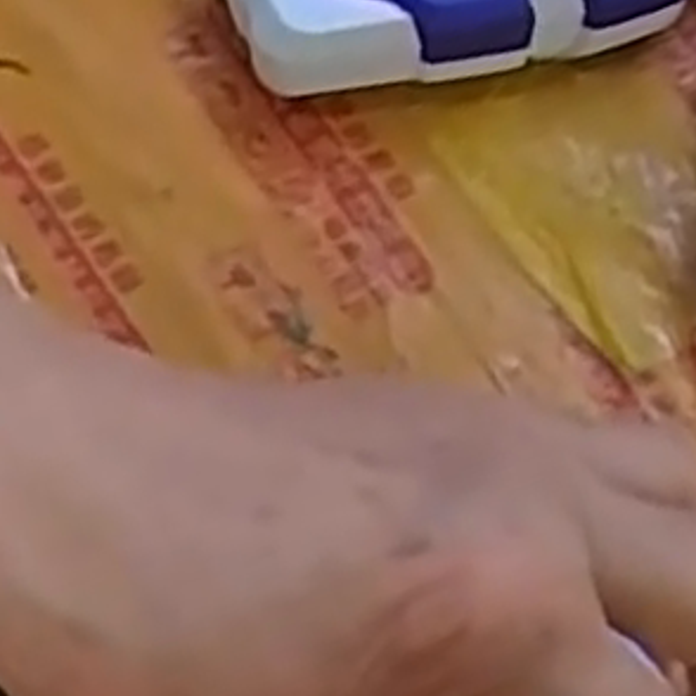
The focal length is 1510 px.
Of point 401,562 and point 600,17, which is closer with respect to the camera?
point 401,562

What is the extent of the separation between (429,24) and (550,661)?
0.153 metres

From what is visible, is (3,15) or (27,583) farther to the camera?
(3,15)

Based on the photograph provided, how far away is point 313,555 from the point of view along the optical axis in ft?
0.652

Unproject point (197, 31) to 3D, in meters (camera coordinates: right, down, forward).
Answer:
(-0.033, -0.069, 0.337)

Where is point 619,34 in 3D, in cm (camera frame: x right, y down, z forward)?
(5.6, -6.5, 33.0)

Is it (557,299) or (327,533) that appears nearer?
(327,533)

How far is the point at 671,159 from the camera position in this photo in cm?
33.2

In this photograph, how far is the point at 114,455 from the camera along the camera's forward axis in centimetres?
20.2

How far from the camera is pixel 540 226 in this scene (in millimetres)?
325

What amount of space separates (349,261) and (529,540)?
132 mm

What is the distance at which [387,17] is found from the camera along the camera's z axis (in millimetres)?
306

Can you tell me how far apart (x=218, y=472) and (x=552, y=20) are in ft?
0.493

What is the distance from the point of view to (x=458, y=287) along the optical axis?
0.318m

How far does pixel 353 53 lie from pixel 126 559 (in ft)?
0.479

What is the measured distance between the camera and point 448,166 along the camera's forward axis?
327mm

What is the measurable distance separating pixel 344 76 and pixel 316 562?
0.146 metres

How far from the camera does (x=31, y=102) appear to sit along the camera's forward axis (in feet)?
1.085

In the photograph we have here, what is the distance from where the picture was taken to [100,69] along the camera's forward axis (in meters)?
0.333

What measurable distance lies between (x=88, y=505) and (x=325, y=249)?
0.432ft

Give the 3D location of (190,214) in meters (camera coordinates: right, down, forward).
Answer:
(-0.033, -0.028, 0.322)
